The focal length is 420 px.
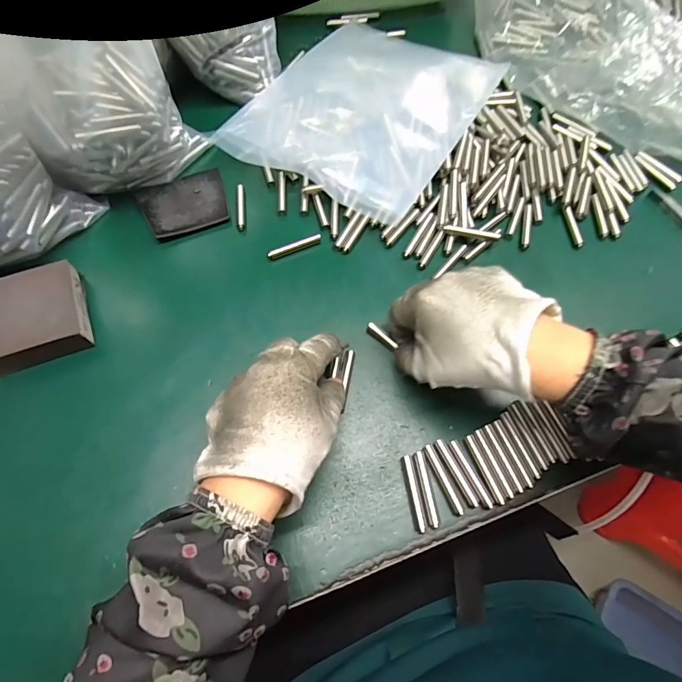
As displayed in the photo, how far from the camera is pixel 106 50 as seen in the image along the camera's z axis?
1.081 feet

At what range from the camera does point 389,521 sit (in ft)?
0.898

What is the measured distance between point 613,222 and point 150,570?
0.445m

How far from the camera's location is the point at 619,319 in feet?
1.139

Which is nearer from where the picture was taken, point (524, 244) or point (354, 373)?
point (354, 373)

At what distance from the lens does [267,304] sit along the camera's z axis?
344mm

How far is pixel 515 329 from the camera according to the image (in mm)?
226

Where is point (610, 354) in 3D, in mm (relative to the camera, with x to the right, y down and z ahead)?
(138, 7, 213)

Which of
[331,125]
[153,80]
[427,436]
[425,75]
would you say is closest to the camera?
[427,436]

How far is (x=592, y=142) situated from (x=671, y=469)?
35.8cm

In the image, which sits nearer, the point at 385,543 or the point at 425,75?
the point at 385,543

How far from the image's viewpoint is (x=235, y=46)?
40.0 cm

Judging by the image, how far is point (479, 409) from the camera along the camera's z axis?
305 millimetres

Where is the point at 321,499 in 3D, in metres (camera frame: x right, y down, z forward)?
(-0.013, 0.107, 0.280)

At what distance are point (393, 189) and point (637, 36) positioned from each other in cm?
26.9

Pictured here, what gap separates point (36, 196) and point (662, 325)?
20.20 inches

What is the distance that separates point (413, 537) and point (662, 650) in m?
0.947

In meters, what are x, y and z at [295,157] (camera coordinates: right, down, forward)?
(-0.042, -0.172, 0.388)

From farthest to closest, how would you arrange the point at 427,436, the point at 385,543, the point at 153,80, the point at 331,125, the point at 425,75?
the point at 425,75, the point at 331,125, the point at 153,80, the point at 427,436, the point at 385,543

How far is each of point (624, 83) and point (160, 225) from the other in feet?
1.493

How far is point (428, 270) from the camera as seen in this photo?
36.0 centimetres

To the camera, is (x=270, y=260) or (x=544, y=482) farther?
(x=270, y=260)

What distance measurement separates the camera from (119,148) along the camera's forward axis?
0.335 meters
